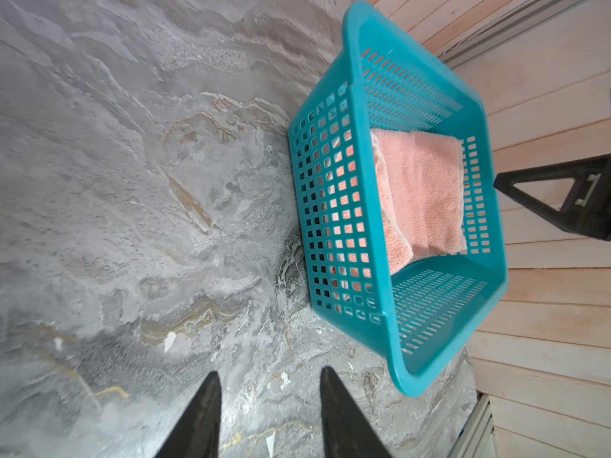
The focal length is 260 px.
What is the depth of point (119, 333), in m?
0.164
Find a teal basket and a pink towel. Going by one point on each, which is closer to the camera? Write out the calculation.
Teal basket: at (414, 313), depth ≈ 27.3 cm
Pink towel: at (419, 169), depth ≈ 37.4 cm
Comparison: 27.3 < 37.4
Closer: teal basket
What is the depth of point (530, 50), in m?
0.493
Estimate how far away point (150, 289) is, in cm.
17.7
